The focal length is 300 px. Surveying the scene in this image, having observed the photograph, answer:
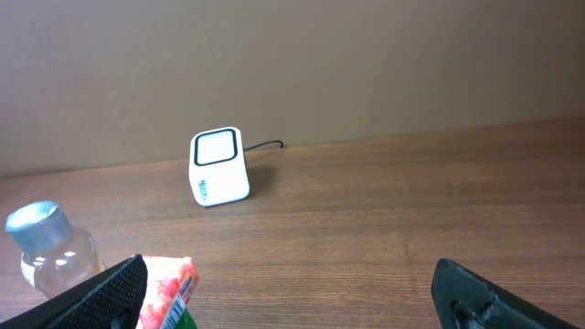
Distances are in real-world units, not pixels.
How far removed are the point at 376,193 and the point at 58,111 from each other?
2.275ft

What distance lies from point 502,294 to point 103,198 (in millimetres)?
638

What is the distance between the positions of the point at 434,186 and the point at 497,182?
0.275ft

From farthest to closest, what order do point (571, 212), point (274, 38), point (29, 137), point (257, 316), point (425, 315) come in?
point (29, 137)
point (274, 38)
point (571, 212)
point (257, 316)
point (425, 315)

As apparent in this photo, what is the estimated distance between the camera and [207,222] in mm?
439

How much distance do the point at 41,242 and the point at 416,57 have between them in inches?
22.46

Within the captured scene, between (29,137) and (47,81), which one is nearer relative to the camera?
(47,81)

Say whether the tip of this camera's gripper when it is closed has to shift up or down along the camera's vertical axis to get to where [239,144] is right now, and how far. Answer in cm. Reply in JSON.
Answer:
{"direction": "up", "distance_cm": 6.6}

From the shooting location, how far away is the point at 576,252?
0.292 meters

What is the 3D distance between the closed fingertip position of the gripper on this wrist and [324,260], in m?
0.256

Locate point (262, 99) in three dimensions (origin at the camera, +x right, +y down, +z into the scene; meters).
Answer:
(-0.054, -0.129, 0.594)

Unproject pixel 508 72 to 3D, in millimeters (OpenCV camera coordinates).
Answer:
(393, -164, 527)

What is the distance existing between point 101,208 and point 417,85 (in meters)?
0.620

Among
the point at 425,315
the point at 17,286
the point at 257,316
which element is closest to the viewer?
the point at 425,315

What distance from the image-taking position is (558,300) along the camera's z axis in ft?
0.831

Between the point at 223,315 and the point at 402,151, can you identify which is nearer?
the point at 223,315

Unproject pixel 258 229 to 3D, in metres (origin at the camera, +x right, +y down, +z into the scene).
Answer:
(-0.043, 0.090, 0.405)

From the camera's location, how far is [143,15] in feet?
1.778

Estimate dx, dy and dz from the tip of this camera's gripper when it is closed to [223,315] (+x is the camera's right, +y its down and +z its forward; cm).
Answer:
(-6.5, 11.6, 19.8)

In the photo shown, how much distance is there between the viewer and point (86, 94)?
0.626 metres

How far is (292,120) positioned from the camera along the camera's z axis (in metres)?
0.609

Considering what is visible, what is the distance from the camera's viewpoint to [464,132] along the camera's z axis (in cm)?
57.0

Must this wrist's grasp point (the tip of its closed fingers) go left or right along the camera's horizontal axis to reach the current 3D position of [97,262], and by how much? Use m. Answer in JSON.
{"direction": "left", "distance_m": 0.152}

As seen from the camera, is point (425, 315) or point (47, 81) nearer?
point (425, 315)

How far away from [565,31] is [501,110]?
0.483 ft

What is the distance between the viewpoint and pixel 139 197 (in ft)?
1.778

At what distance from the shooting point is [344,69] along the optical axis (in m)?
0.552
